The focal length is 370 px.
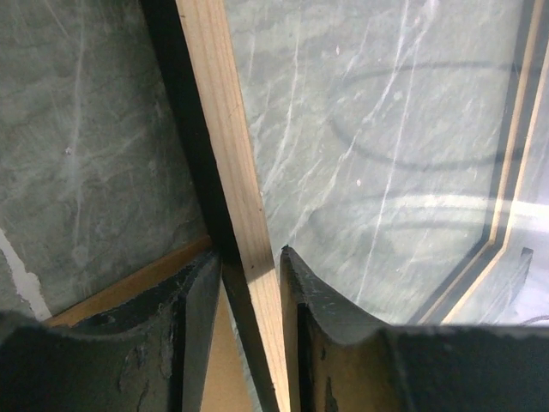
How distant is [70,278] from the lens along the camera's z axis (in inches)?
4.57

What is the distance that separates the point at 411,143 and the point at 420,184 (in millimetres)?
41

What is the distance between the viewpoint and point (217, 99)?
0.118 meters

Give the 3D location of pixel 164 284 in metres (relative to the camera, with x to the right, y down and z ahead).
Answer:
(-0.030, 0.021, 0.099)

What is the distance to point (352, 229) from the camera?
225 mm

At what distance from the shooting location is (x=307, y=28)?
6.00 inches

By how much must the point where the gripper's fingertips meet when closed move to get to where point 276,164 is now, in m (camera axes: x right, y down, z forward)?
(0.012, -0.037, 0.015)

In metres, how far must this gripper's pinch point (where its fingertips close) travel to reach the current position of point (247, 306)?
0.026

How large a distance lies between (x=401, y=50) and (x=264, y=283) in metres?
0.147

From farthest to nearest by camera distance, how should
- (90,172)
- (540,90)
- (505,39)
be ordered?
(540,90)
(505,39)
(90,172)

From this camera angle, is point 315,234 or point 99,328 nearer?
point 99,328

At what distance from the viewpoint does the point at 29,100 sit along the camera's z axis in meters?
0.095

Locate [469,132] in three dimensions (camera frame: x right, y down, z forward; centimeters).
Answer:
(15.8, -5.9, 30.4)

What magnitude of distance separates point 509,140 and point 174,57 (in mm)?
384

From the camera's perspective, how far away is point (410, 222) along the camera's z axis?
0.278 metres

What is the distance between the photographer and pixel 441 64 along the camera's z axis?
0.782ft

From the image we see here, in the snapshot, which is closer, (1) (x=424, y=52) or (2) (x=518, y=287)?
(1) (x=424, y=52)

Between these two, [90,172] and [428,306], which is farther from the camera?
[428,306]

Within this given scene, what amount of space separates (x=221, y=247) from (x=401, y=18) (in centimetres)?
15.1

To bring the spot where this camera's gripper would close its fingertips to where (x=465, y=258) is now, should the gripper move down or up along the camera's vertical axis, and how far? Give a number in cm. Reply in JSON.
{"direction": "down", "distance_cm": 3.9}

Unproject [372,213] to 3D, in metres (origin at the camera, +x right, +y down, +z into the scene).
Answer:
(0.062, 0.005, 0.235)

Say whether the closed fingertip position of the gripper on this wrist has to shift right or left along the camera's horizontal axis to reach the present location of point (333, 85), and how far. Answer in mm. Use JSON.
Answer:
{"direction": "right", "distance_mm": 38}

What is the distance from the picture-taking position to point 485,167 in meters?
0.358

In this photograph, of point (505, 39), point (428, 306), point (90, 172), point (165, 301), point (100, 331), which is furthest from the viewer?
point (428, 306)

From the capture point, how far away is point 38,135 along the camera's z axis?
0.098 metres

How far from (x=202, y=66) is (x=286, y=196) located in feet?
0.257

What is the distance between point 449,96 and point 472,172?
0.345 feet
